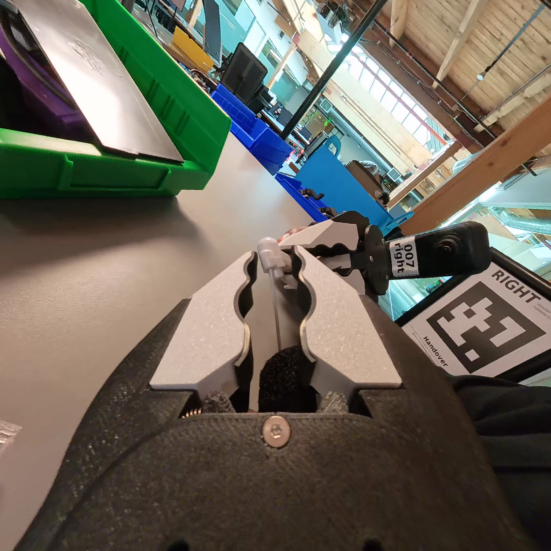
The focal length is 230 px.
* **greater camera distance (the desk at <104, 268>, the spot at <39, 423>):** desk at <104, 268>
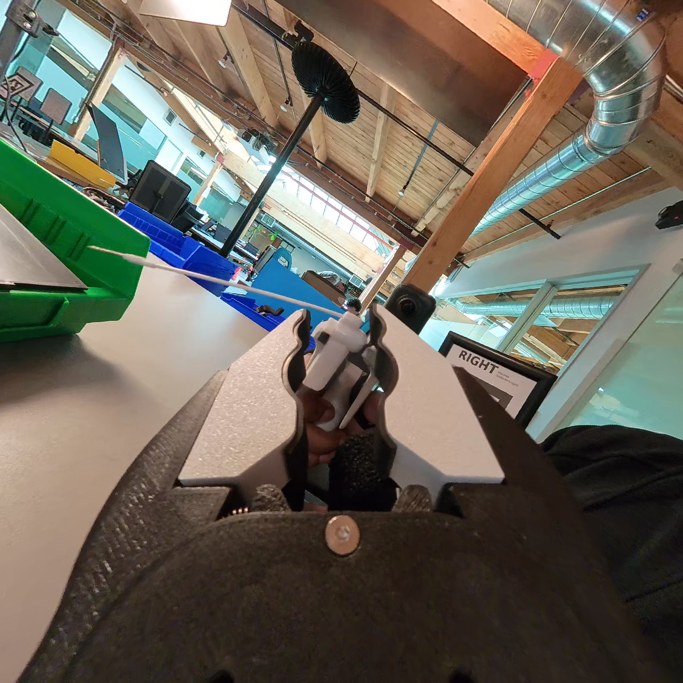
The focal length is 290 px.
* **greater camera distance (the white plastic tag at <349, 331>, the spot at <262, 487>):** white plastic tag at <349, 331>
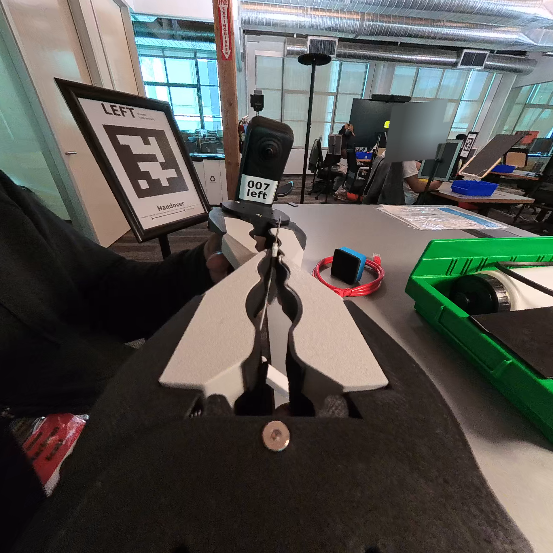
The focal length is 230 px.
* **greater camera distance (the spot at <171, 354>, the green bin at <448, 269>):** green bin at <448, 269>
